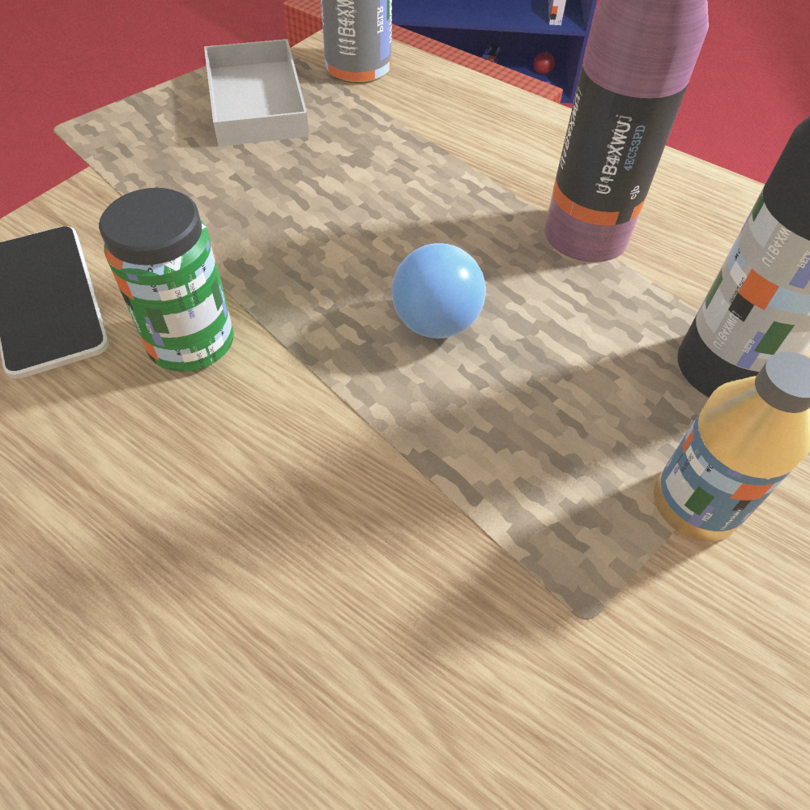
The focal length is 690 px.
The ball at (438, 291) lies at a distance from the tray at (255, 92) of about 0.399 m.
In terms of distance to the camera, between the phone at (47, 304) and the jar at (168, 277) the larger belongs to the phone.
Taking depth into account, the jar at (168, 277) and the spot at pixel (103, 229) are 0.047 m apart.
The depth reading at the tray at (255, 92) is 0.736 m.
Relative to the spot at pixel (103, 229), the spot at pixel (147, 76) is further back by 1.909 m.
